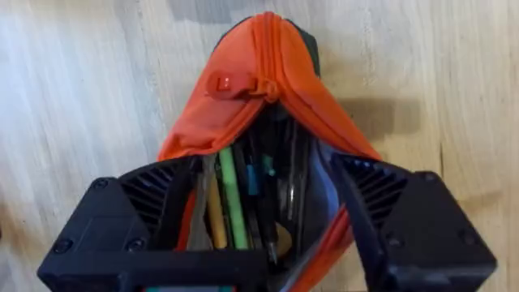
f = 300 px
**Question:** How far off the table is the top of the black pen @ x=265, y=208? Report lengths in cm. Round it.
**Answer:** 3 cm.

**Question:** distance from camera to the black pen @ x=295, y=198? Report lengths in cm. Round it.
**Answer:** 24 cm.

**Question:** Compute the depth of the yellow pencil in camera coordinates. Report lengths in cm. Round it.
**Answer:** 22 cm.

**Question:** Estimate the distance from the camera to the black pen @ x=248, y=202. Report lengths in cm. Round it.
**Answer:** 24 cm.

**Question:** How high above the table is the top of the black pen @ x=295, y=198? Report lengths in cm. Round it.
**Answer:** 3 cm.

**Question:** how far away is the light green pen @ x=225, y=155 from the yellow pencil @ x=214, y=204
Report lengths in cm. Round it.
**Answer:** 4 cm.

